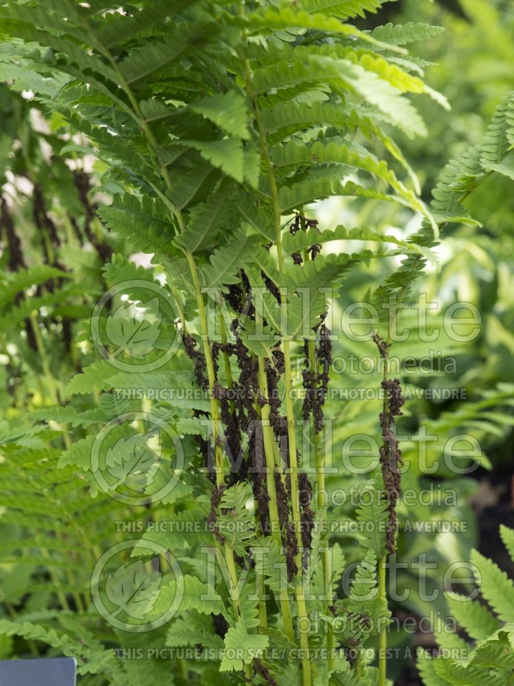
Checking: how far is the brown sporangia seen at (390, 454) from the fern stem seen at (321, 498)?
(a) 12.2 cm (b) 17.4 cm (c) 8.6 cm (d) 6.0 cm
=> (d)
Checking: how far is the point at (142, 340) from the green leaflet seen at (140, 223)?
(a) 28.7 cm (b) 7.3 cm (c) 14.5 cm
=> (c)
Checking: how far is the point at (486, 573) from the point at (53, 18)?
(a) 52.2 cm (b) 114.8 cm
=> (a)
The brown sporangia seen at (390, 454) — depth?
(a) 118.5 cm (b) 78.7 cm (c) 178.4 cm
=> (b)
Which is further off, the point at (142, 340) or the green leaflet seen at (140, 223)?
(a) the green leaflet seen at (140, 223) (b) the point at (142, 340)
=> (b)
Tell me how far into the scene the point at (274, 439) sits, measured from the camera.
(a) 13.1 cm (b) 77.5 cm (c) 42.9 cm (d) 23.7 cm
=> (b)
